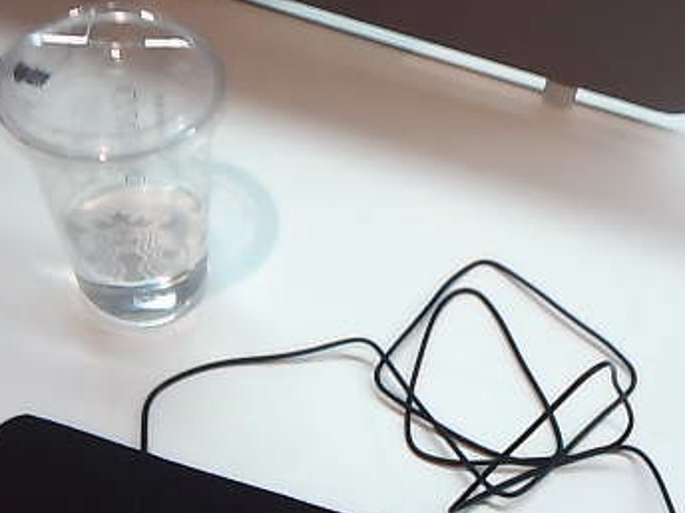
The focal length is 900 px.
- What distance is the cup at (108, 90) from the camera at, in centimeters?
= 39.3
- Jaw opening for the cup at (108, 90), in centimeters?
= 8.3
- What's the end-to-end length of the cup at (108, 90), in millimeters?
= 153
